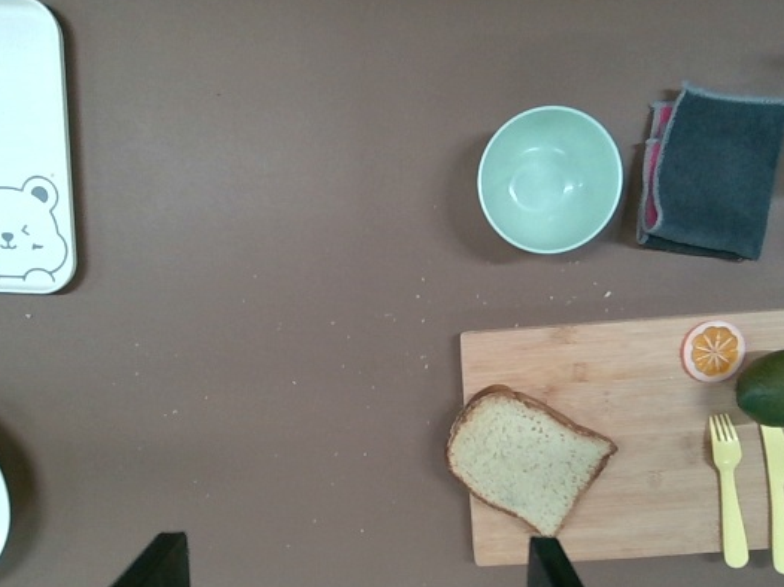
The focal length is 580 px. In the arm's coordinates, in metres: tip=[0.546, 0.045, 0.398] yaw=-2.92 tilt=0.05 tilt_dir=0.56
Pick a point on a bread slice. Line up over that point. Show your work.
Bread slice: at (519, 453)
Where the gripper would land: (407, 346)
Error right in the image ≈ 0.105 m
Error up in the image ≈ -0.097 m
Image right, in the arm's axes = (cos(yaw), sin(yaw)) = (cos(-2.92), sin(-2.92)) = (-0.976, -0.220)
Image up, in the arm's axes = (-sin(yaw), cos(yaw)) = (0.220, -0.976)
Move = error right × image right + error up × image up = 0.105 × (-0.976, -0.220) + (-0.097) × (0.220, -0.976) = (-0.124, 0.072) m
New position = tip + move = (0.546, 0.045) + (-0.124, 0.072) = (0.422, 0.117) m
Length of the move = √((-0.124)² + 0.072²) = 0.143 m
Lined up to begin with (within 0.02 m)? 0.143 ≥ 0.02, so no
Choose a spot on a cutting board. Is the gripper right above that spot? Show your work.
Cutting board: at (614, 376)
Where the gripper would land: (407, 346)
Error right in the image ≈ 0.196 m
Error up in the image ≈ -0.027 m
Image right, in the arm's axes = (cos(yaw), sin(yaw)) = (cos(-2.92), sin(-2.92)) = (-0.976, -0.220)
Image up, in the arm's axes = (-sin(yaw), cos(yaw)) = (0.220, -0.976)
Move = error right × image right + error up × image up = 0.196 × (-0.976, -0.220) + (-0.027) × (0.220, -0.976) = (-0.197, -0.017) m
New position = tip + move = (0.546, 0.045) + (-0.197, -0.017) = (0.349, 0.028) m
Length of the move = √((-0.197)² + (-0.017)²) = 0.198 m
Lined up (within 0.02 m)? 0.198 ≥ 0.02, so no
